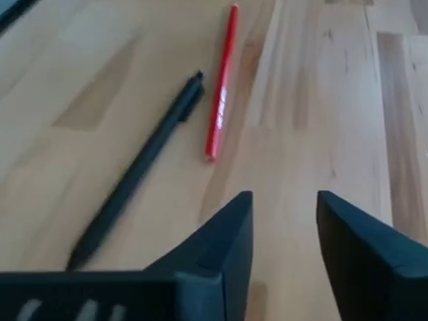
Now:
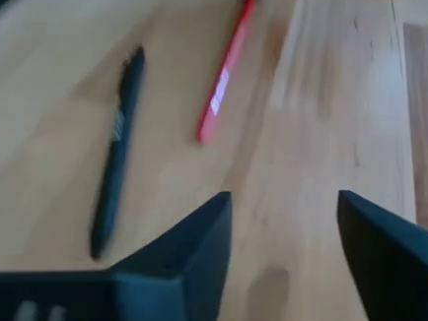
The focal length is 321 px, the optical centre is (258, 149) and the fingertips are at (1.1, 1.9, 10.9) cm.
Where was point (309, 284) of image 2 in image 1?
[288, 297]
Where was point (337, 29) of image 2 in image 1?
[312, 43]
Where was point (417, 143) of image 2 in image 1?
[393, 150]
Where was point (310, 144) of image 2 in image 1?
[286, 157]
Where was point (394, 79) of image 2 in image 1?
[369, 88]
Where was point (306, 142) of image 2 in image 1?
[282, 156]
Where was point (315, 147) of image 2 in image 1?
[291, 160]
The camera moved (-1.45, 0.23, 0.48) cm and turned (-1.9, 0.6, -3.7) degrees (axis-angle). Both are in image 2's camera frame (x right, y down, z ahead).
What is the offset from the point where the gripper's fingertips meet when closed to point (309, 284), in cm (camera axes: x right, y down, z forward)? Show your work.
Match in image 1: (288, 297)
Lens distortion: small
Corrected for the turn = (288, 297) rotated by (1.9, -0.6, 3.7) degrees = (275, 286)
Shift in x = 275 - 309 = -34 px
Pixels from centre = 275 - 258 = 17 px
Depth = (focal length * move right - pixels from centre * move ahead) / shift = (321 * (-1.45) - 17 * 0.48) / (-34) = (-465.45 - 8.16) / (-34) = -473.61 / (-34) = 13.9 cm
Right of the camera = (x - centre x) * depth / focal length = (309 - 258) * 13.9 / 321 = 2.2 cm
Down from the camera = (y - centre y) * depth / focal length = (284 - 149) * 13.9 / 321 = 5.8 cm
From the fingertips = (right, down, depth) - fingertips = (2.2, 5.8, 13.9) - (1.1, 1.9, 10.9) = (1.1, 3.9, 3.0) cm
If I closed now, would that point be between the fingertips? no
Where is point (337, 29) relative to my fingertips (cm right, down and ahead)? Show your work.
Match in image 1: (312, 43)
Lens distortion: small
Corrected for the turn = (312, 43) rotated by (1.9, -0.6, 3.7) degrees = (316, 35)
Shift in x = 316 - 337 = -21 px
Pixels from centre = 316 - 258 = 58 px
Depth = (focal length * move right - pixels from centre * move ahead) / shift = (321 * (-1.45) - 58 * 0.48) / (-21) = (-465.45 - 27.84) / (-21) = -493.29 / (-21) = 23.5 cm
Right of the camera = (x - centre x) * depth / focal length = (337 - 258) * 23.5 / 321 = 5.8 cm
Down from the camera = (y - centre y) * depth / focal length = (29 - 149) * 23.5 / 321 = -8.8 cm
From the fingertips = (right, down, depth) - fingertips = (5.8, -8.8, 23.5) - (1.1, 1.9, 10.9) = (4.7, -10.7, 12.6) cm
If I closed now, would that point be between the fingertips? no
